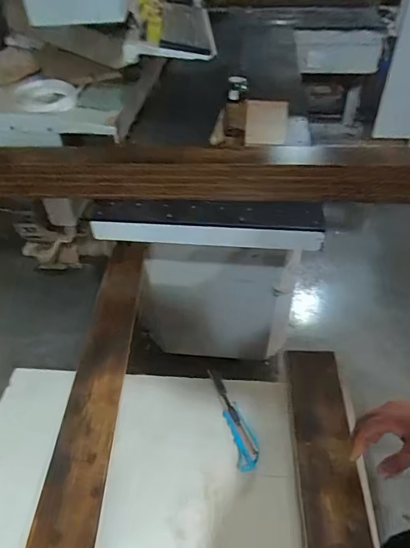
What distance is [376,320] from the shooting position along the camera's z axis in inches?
82.05

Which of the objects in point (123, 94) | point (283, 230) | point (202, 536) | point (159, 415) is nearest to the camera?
point (202, 536)

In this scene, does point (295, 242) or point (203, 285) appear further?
point (203, 285)

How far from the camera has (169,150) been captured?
3.454 ft

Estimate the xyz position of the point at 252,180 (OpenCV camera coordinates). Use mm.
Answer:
(123, -240, 1053)

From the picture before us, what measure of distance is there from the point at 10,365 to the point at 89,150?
1179 millimetres

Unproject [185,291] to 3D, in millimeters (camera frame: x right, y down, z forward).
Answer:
(-71, 65, 1490)

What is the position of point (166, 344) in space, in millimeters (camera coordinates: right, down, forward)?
(-159, 291, 1686)

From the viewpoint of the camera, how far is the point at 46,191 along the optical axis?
1148 mm

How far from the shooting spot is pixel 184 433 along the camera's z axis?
0.74 metres

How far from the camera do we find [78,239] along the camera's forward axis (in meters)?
1.68

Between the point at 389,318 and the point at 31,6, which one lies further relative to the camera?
the point at 389,318

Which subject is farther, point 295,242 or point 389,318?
point 389,318

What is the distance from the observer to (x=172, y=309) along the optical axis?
156.3 cm

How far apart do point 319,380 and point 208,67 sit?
0.92 meters

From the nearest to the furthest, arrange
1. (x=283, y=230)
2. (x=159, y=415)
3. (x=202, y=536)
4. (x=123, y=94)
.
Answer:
(x=202, y=536)
(x=159, y=415)
(x=283, y=230)
(x=123, y=94)

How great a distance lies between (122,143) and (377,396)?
5.125 feet

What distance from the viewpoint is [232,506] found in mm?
685

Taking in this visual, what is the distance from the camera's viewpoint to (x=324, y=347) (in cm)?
193.2

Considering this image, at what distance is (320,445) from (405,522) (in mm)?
945

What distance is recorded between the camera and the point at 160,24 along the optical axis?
1.05 metres

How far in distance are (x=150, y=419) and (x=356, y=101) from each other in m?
2.46

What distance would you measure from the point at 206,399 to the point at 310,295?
1.37m
